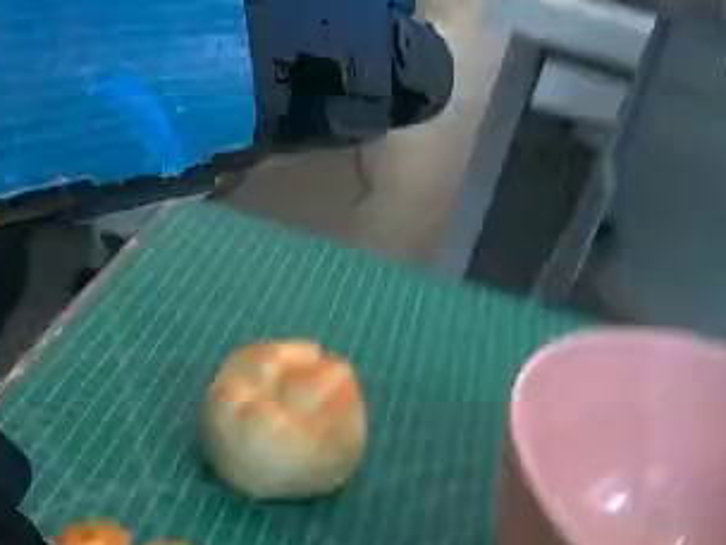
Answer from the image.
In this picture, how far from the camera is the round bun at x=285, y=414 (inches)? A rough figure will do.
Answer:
About 15 inches from the camera.
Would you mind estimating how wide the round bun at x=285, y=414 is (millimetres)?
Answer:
I'd put it at 71 millimetres.
